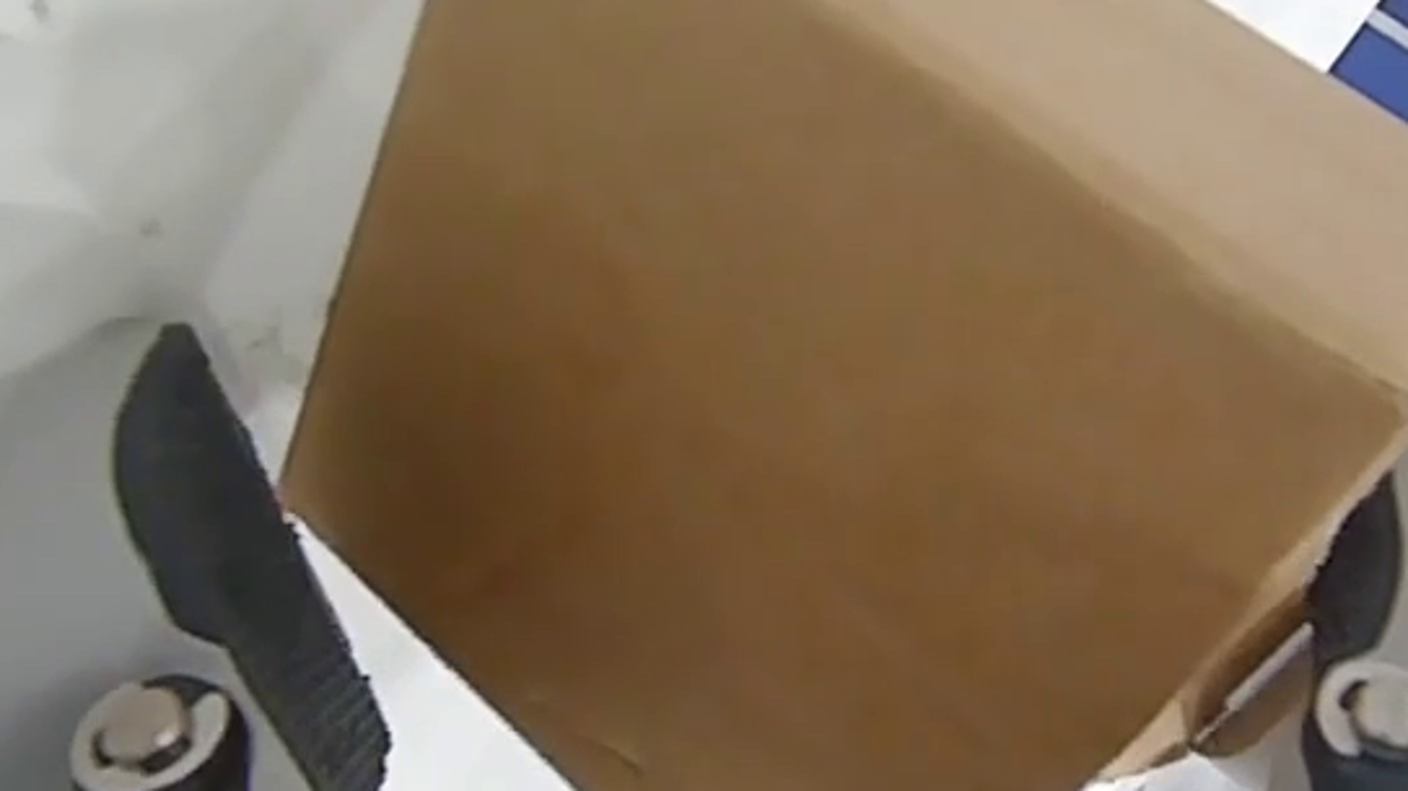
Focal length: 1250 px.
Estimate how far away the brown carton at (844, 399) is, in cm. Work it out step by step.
Real size: about 8.3 cm
Edge pixels: (392, 112), (1254, 660)
Apparent size = sqrt((1254 - 392)^2 + (660 - 112)^2) = 1021 px
Depth = focal length * real size / apparent size = 1250 * 8.3 / 1021 = 10.2 cm
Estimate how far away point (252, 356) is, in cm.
11.5
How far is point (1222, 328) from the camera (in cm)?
8.3
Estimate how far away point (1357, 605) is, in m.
0.096
